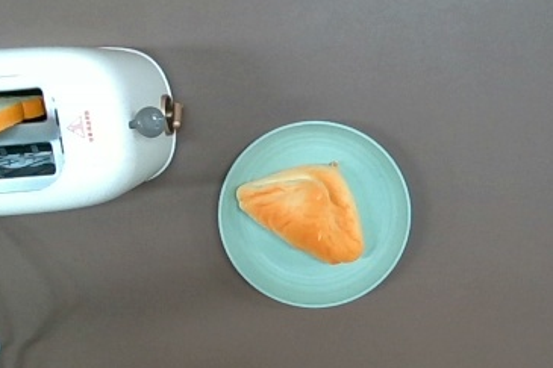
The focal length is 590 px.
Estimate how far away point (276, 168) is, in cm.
61.3
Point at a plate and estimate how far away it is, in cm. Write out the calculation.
Pixel: (384, 240)
Endpoints: (218, 215), (411, 215)
Size in pixels = 411 - 218 = 193 px
Physical size: about 20.1 cm
Distance = focal length * physical size / size in pixels = 590 * 20.1 / 193 = 61.4 cm
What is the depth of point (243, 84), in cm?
59.9
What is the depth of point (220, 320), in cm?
65.4
